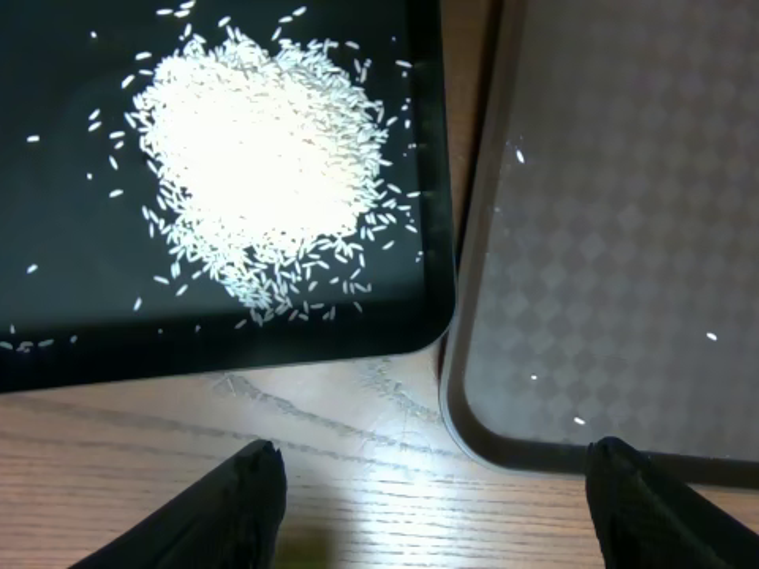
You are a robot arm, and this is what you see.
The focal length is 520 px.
Give me the depth of the black tray @ (16, 206). (in inches) Just the number.
=> 9.2
The black tray @ (16, 206) — how much sideways and how much up or down to line up in inches?
=> 7.5 to the left, then 0.1 up
